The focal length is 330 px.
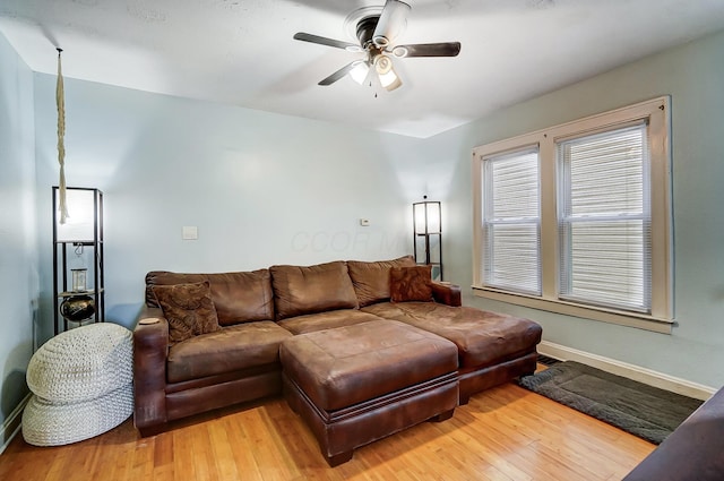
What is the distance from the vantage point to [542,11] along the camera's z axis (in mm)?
1921

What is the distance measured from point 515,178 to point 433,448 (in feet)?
9.04

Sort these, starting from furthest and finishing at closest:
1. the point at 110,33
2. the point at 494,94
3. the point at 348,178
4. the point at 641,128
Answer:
the point at 348,178
the point at 494,94
the point at 641,128
the point at 110,33

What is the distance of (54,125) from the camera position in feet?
8.47

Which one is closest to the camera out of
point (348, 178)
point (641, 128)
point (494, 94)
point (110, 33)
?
point (110, 33)

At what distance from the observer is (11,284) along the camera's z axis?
82.6 inches

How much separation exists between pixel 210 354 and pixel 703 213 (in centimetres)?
345

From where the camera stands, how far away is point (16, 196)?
86.2 inches

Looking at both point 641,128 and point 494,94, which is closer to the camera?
point 641,128

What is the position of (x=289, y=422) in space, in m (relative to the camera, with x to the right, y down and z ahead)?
(-0.47, 1.18, 2.13)

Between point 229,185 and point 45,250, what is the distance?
147cm

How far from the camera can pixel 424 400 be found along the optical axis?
1.95 meters

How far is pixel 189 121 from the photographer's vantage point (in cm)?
307

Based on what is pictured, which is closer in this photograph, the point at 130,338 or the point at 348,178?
the point at 130,338

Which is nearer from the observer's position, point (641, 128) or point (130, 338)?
point (130, 338)

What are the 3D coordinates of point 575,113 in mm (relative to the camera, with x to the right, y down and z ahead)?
(1895, -1126, 2920)

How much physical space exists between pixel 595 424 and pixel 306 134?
351cm

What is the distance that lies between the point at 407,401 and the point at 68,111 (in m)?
3.36

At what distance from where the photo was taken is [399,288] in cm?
344

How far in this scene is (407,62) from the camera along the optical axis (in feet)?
8.13

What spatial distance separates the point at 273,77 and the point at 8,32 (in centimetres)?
161

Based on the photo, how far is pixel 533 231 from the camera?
11.0 ft

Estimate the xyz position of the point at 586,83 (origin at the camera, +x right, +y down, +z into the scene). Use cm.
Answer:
(193, -135, 283)
